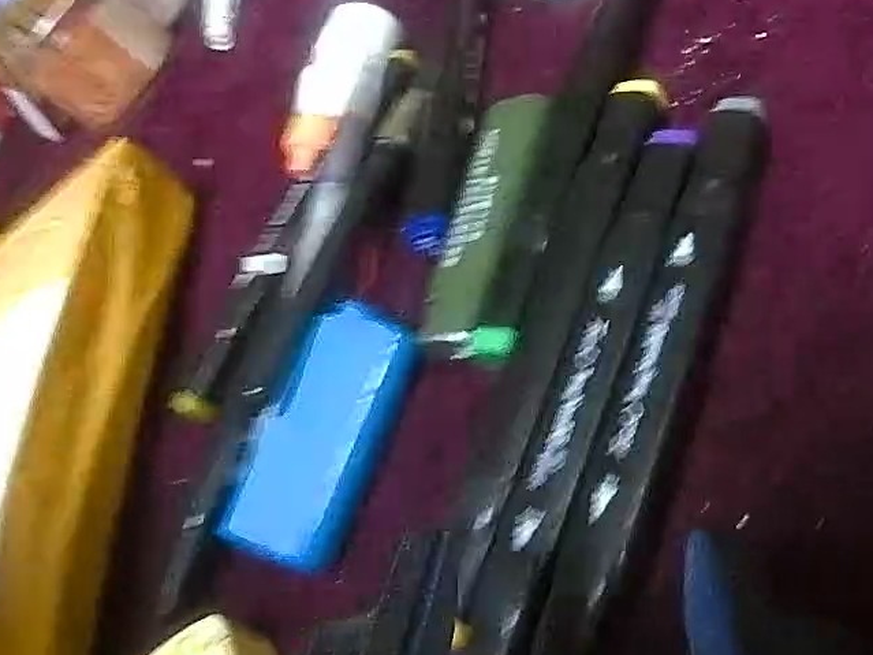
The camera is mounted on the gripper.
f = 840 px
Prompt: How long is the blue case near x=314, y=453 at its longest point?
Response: ~6.9 centimetres

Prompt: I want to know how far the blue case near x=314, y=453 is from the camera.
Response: ~20.2 centimetres

